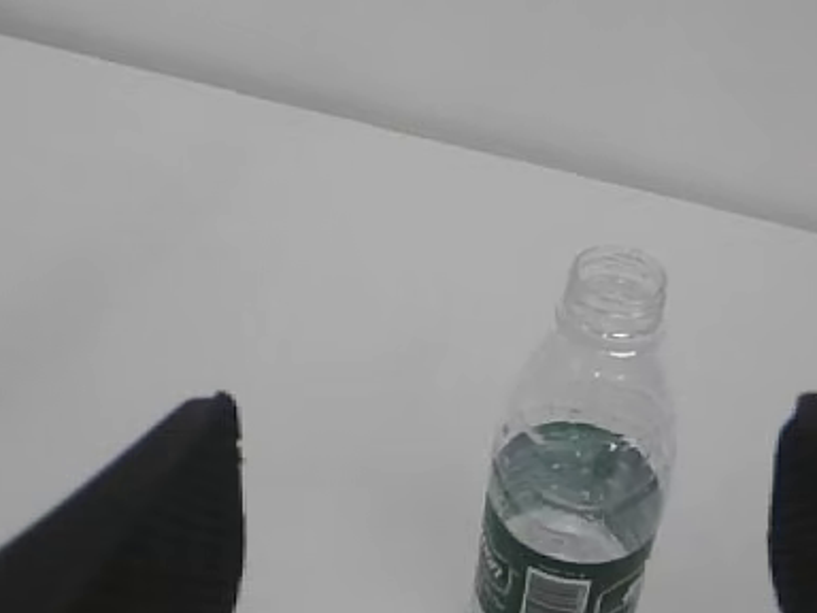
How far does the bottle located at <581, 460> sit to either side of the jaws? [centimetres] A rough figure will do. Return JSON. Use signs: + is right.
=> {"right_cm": 3}
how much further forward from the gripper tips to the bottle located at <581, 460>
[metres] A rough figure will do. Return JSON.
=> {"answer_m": 0.16}
